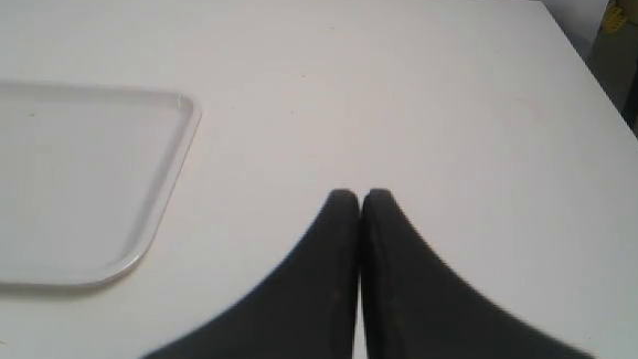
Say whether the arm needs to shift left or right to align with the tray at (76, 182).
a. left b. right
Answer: a. left
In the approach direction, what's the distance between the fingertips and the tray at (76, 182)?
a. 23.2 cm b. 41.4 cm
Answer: a. 23.2 cm
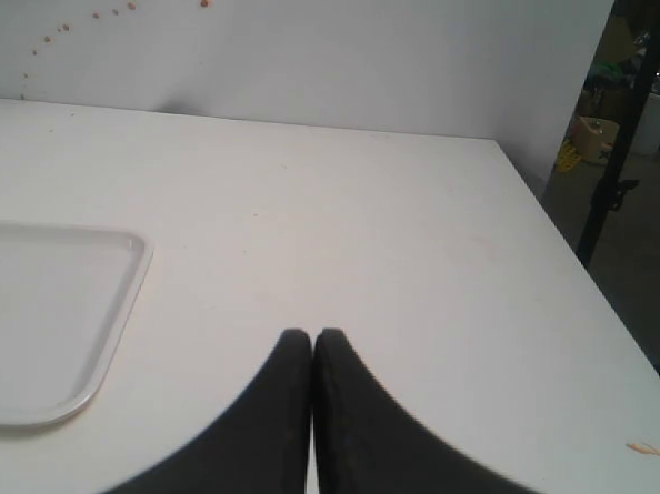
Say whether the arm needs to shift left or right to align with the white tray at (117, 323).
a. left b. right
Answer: a. left
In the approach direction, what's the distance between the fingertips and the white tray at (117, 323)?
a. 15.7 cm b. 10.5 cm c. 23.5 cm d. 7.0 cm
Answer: c. 23.5 cm
